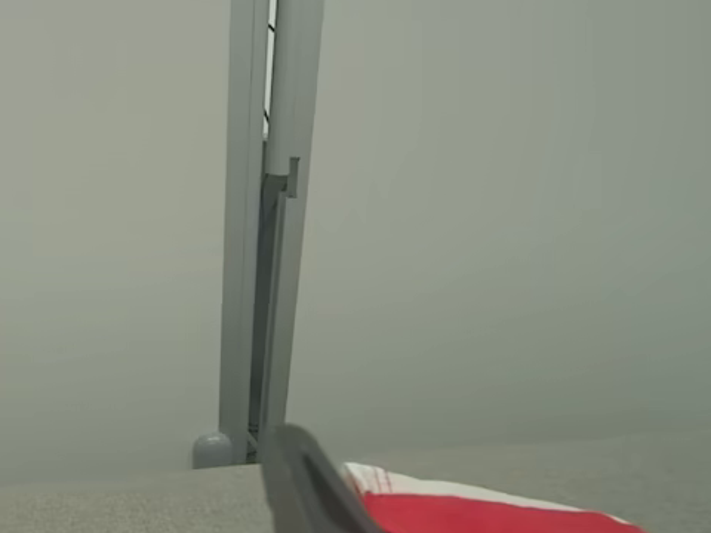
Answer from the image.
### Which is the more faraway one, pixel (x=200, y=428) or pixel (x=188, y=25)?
pixel (x=200, y=428)

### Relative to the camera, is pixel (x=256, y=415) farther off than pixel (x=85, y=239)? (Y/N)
Y.

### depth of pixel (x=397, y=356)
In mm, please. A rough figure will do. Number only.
766

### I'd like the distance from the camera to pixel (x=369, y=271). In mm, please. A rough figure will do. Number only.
730

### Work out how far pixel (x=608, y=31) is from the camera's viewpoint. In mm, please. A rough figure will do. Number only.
732

